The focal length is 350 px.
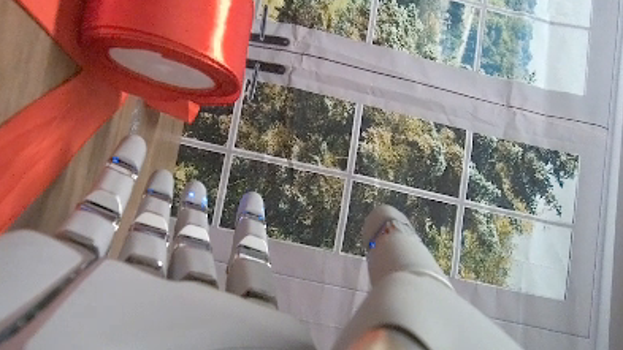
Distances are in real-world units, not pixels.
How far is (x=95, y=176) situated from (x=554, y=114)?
0.745 m

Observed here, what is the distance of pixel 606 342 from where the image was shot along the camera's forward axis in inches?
25.89

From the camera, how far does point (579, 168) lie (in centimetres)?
69.4

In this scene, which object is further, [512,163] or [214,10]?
[512,163]

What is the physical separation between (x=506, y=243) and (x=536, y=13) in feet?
1.276

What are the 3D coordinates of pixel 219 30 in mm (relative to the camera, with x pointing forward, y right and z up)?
(168, -45, 63)

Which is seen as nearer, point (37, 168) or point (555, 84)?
point (37, 168)

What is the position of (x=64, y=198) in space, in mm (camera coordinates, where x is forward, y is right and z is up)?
(174, -136, -12)

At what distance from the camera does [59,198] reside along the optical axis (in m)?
0.169

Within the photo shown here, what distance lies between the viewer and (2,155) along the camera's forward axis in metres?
0.117

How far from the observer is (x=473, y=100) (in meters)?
0.670

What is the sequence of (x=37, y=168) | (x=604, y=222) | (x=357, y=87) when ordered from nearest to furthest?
(x=37, y=168)
(x=357, y=87)
(x=604, y=222)

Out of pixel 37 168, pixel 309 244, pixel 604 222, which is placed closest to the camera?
pixel 37 168

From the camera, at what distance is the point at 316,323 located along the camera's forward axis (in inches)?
21.53

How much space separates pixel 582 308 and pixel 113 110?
30.07 inches

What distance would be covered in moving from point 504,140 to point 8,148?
2.320 ft

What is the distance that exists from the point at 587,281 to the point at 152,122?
0.729 meters

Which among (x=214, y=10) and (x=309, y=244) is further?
(x=309, y=244)

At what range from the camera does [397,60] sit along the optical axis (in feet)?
2.118

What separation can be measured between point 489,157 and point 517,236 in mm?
131

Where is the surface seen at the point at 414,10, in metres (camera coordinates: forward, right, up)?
(0.671, 0.172, 0.263)

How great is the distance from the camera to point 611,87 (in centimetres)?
73.4

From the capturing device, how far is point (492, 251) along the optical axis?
0.637 m
